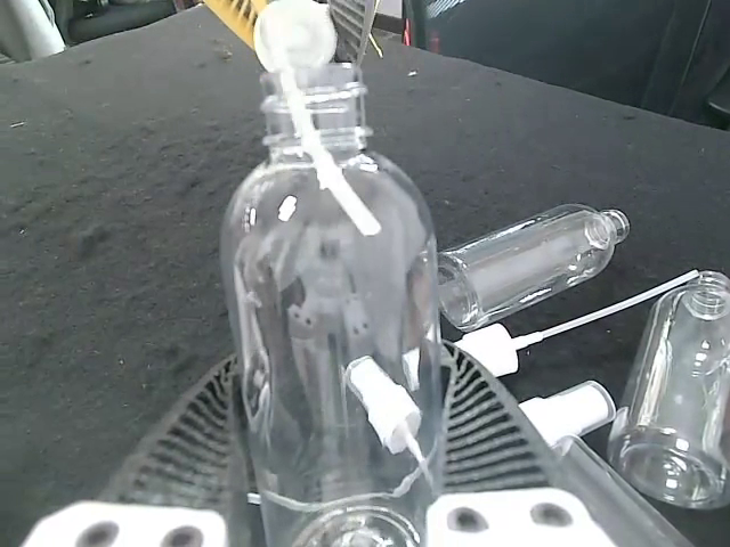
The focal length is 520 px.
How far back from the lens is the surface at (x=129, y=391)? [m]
~0.246 metres.

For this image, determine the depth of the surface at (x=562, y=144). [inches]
~14.8 inches.

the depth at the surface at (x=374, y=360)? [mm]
~134 millimetres.

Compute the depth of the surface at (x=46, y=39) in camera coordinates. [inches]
~55.6 inches.

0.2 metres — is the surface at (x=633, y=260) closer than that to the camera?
No.

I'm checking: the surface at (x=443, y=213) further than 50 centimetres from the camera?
No.

